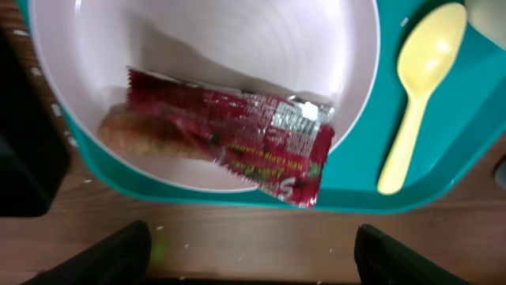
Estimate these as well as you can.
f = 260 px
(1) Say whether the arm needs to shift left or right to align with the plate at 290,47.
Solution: right
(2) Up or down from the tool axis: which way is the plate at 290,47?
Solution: up
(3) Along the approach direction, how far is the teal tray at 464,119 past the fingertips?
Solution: approx. 0.108 metres
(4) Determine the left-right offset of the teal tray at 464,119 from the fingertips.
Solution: 0.158 metres right
